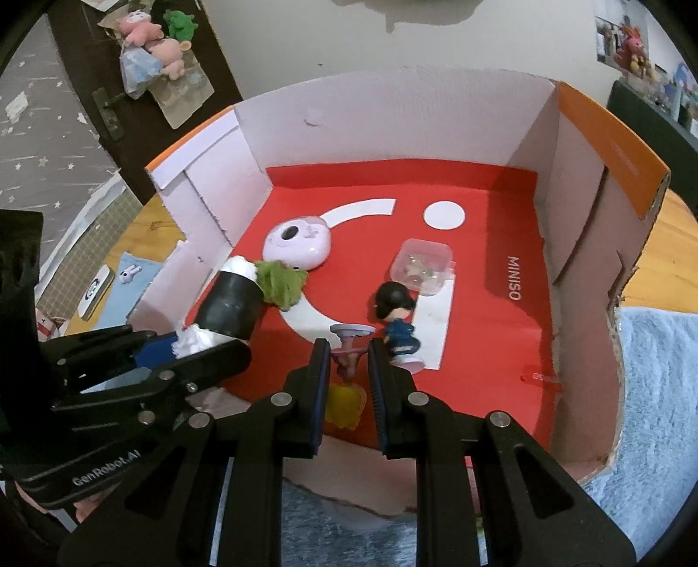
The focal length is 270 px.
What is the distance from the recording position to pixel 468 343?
0.432 feet

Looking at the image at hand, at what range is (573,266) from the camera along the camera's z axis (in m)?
0.116

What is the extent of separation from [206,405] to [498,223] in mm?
242

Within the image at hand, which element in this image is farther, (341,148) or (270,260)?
(341,148)

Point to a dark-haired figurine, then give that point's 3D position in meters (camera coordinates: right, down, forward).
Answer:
(399,323), at (0.027, 0.023, 0.134)

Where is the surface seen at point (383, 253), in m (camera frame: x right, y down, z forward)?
(0.026, -0.018, 0.189)

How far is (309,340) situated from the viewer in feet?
0.520

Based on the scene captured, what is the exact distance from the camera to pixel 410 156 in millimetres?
202

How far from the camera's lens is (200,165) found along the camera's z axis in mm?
188

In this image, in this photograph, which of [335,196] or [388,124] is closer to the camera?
[388,124]

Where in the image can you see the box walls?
[576,183]

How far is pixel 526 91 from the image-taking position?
0.384 feet

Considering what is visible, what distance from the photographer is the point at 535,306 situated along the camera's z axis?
5.14 inches

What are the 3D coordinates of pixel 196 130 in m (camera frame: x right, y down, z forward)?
(-0.126, -0.125, 0.176)

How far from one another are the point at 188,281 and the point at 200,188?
0.079 meters

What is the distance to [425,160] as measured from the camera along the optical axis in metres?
0.199

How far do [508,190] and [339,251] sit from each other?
148mm

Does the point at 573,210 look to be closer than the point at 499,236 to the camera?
Yes

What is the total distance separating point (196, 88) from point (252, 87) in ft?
1.102

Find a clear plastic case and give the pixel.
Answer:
[421,266]
